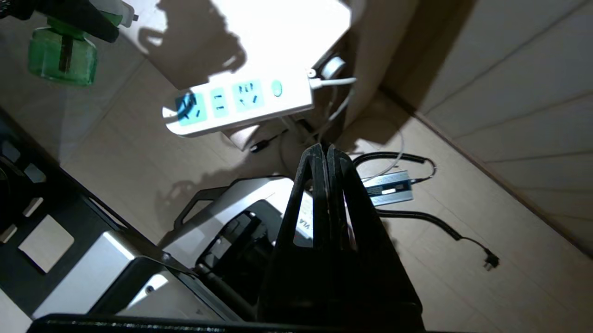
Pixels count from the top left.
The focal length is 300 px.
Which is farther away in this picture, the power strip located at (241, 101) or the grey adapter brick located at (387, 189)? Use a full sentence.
As for the power strip located at (241, 101) and the grey adapter brick located at (387, 189), the farther away is the grey adapter brick.
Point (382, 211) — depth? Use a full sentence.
Point (382, 211) is at a depth of 1.058 meters.
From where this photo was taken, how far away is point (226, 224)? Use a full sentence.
Point (226, 224) sits 0.800 meters from the camera.
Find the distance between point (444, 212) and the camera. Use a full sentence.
The camera sees point (444, 212) at a depth of 1.036 meters.
